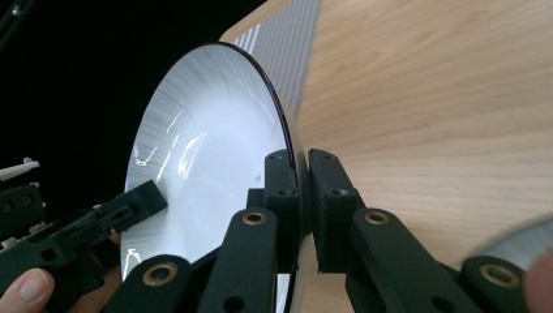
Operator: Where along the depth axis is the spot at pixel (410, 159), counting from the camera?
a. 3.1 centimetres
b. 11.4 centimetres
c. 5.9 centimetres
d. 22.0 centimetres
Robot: d
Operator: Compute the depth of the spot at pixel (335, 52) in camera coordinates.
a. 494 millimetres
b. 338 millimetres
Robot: b
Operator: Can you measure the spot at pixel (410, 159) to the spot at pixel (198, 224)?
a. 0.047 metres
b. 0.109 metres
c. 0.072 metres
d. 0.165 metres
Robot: d
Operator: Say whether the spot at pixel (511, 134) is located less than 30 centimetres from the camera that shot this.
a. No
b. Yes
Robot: b
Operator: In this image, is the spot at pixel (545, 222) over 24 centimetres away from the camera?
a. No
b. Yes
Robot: a
